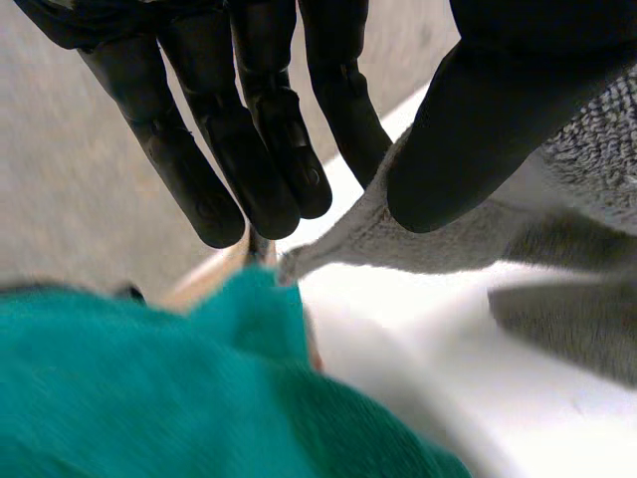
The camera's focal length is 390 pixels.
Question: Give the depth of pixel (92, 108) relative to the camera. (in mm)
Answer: about 510 millimeters

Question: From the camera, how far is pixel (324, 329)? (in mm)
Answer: about 358 millimeters

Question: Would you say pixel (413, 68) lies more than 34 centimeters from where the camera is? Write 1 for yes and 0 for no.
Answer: 1

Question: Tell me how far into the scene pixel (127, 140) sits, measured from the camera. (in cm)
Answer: about 54.0 centimeters

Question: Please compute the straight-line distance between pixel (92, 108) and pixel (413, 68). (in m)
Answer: about 0.509 meters

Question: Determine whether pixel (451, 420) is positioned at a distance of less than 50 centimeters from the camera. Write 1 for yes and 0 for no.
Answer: 1

